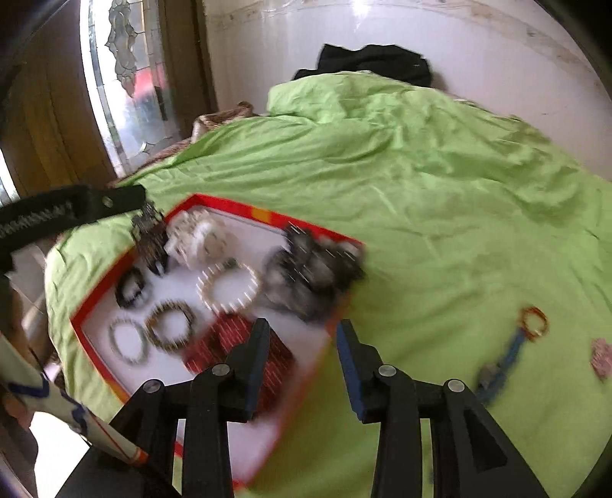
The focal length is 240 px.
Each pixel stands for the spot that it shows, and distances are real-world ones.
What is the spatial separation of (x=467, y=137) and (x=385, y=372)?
1.668ft

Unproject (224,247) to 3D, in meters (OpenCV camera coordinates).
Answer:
(-0.086, -0.019, 0.252)

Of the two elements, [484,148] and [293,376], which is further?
[484,148]

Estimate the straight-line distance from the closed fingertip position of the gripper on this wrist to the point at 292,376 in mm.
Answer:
78

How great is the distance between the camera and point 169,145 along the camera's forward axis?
33.81 inches

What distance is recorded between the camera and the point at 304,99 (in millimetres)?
505

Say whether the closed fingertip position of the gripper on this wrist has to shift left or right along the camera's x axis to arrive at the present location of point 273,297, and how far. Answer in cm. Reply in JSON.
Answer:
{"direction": "left", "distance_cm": 2.7}

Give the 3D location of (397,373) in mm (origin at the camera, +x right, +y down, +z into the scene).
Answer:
(34, 39, 73)

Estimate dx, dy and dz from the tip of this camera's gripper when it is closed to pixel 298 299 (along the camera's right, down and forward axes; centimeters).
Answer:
(-0.4, -0.6, 7.0)

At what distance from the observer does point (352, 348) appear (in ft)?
0.30

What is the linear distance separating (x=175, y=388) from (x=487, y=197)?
0.51 meters

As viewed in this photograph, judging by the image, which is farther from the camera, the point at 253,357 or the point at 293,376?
the point at 293,376

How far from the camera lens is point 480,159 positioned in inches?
13.10

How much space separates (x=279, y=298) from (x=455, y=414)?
0.571 ft

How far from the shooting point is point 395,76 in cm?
43.8

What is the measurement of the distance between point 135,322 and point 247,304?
0.13m

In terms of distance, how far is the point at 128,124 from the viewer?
642mm

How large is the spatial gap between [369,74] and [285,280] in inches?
22.67

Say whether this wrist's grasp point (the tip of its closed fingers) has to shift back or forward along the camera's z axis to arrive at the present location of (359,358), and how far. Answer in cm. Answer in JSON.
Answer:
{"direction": "back", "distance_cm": 4.5}

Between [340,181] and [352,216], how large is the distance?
0.329 feet

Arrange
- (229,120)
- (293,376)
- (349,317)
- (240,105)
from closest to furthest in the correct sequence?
(293,376), (349,317), (229,120), (240,105)

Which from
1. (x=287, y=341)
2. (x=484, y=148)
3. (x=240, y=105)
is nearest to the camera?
(x=287, y=341)

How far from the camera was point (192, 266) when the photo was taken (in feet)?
0.78

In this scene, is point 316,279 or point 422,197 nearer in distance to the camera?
point 316,279

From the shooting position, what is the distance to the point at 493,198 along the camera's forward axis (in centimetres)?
33.0

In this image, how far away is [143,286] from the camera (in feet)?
0.76

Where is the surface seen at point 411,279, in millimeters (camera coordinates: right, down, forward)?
(127, 18, 250)
